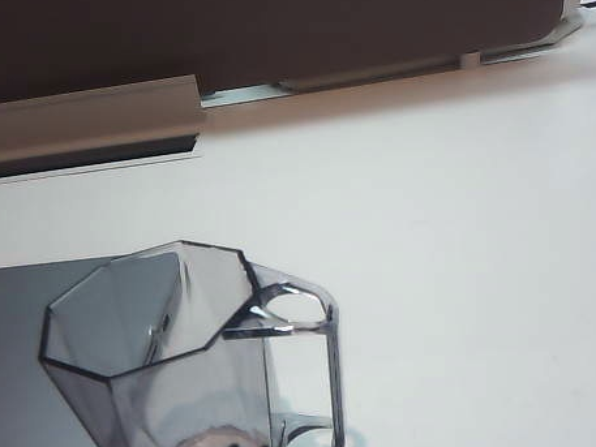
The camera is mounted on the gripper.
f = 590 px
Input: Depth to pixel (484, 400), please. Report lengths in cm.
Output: 28 cm.
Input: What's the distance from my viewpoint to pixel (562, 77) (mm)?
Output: 637 mm.
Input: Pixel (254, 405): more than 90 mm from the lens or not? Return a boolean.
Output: True
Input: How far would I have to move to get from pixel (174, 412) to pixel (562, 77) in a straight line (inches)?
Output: 23 in.
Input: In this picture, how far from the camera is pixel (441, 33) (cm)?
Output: 68 cm.
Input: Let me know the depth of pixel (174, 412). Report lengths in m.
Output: 0.20 m.
